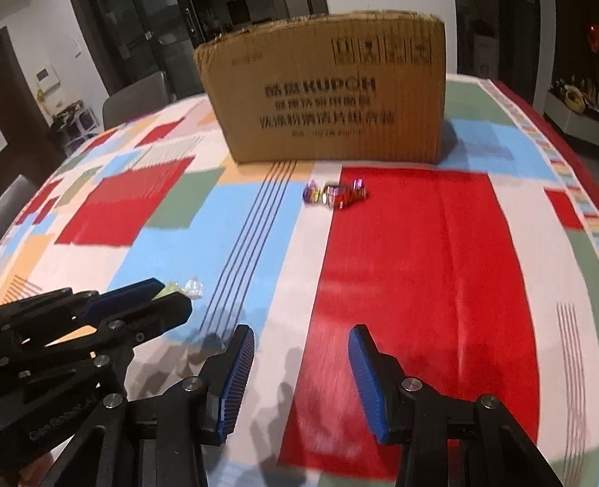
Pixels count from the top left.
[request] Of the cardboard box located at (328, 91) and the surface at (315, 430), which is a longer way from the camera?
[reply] The cardboard box located at (328, 91) is farther.
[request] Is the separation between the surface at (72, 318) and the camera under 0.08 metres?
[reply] No
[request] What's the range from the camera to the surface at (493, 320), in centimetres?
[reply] It's 14.4 centimetres away.
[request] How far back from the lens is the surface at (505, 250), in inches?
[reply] 6.9 inches or so.
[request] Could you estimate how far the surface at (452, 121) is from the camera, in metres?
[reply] Looks like 0.314 metres.
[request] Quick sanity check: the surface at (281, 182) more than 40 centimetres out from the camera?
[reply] No
